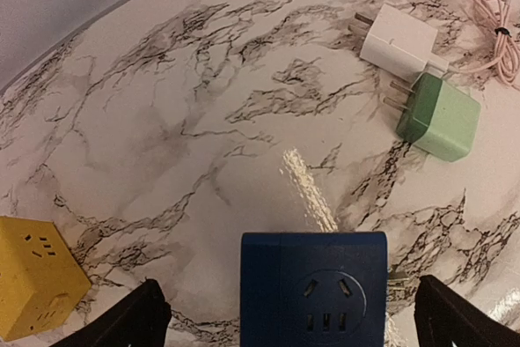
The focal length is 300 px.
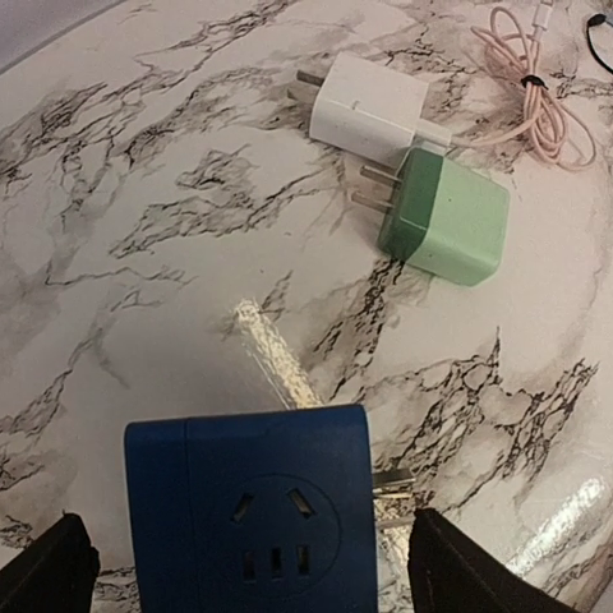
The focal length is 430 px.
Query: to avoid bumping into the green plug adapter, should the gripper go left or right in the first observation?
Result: left
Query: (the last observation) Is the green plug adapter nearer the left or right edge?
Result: right
